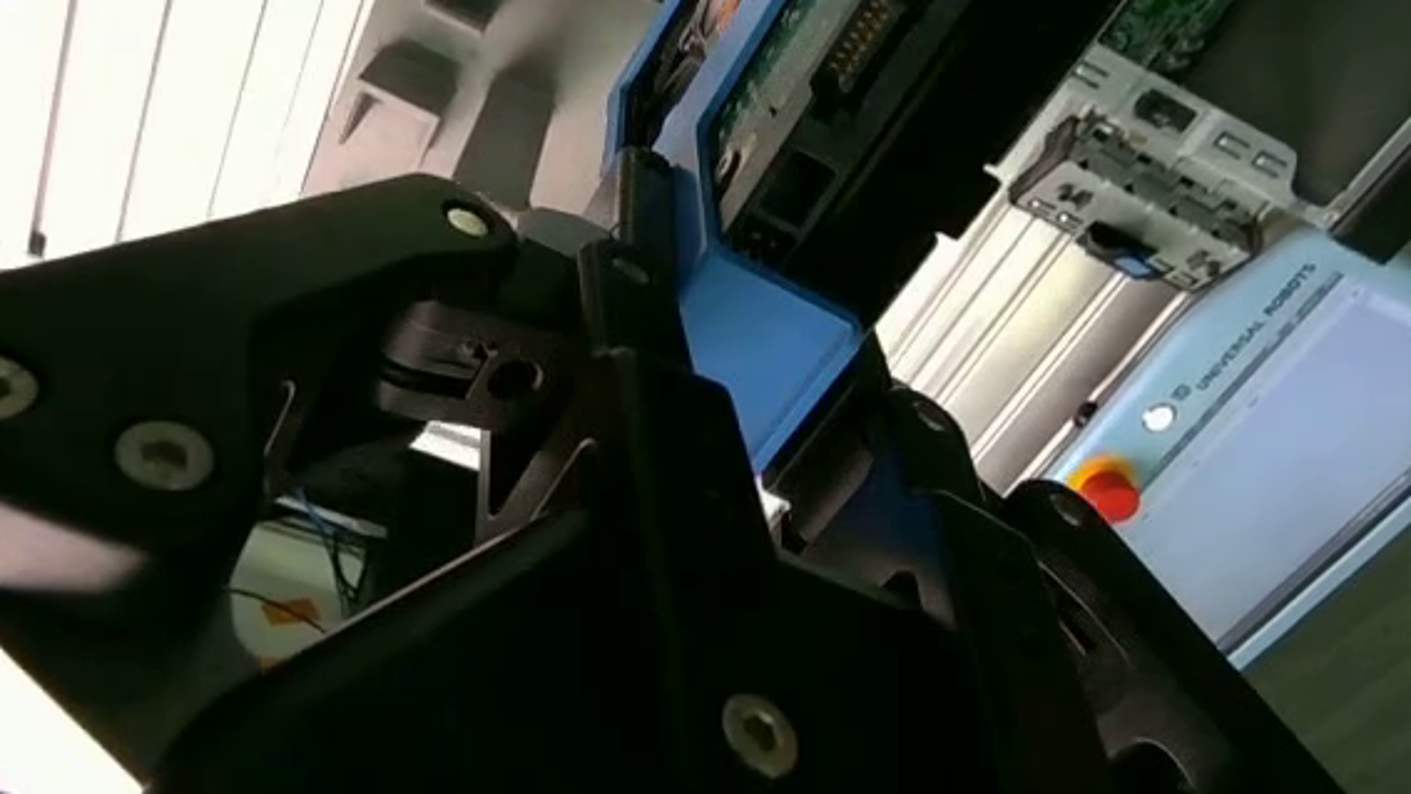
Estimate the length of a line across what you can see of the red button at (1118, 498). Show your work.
Actual span ≈ 3.0 cm
Endpoints: (1092, 472), (1134, 515)
Span in pixels = √((1134 − 1092)² + (515 − 472)²) = 60 px
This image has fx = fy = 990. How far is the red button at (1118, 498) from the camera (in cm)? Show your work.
Distance = focal length × actual span / span in pixels = 990 × 3.0 / 60 = 49.5 cm
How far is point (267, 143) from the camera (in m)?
0.48
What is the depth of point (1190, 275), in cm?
37.1
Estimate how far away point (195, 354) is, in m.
0.08
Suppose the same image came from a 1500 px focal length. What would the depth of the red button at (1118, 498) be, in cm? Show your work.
Distance = focal length × actual span / span in pixels = 1500 × 3.0 / 60 = 75.0 cm
